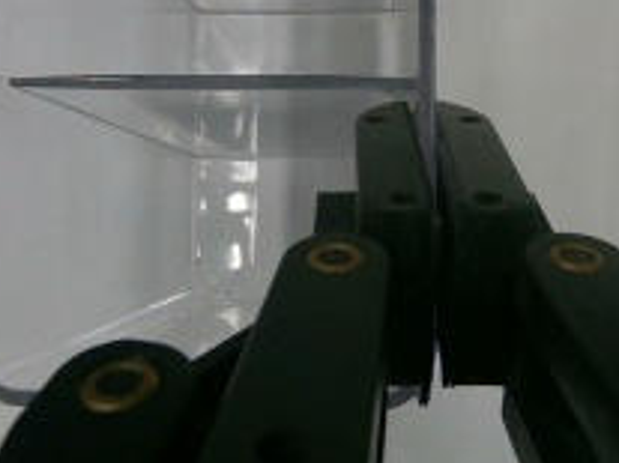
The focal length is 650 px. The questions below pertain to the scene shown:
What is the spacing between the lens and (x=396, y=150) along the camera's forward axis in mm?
96

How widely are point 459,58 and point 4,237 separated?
0.15m

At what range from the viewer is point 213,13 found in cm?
22.9

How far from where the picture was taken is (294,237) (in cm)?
22.3

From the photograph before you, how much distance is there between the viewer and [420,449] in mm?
215

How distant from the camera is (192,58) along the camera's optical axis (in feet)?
0.73

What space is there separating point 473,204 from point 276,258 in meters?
0.15

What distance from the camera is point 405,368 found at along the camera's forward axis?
0.278ft

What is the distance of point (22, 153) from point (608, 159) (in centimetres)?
16.3

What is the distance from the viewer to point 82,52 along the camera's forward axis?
0.532ft

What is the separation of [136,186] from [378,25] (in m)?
0.10

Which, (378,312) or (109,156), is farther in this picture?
(109,156)

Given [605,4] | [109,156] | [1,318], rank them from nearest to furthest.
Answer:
[1,318] → [109,156] → [605,4]

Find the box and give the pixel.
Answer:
(189,97)

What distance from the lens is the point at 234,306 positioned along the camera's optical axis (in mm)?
227

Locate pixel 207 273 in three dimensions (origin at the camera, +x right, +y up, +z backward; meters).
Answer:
(-0.034, -0.014, -0.229)

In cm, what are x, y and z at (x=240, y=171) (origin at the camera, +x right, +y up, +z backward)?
(-2.3, 2.1, -22.6)
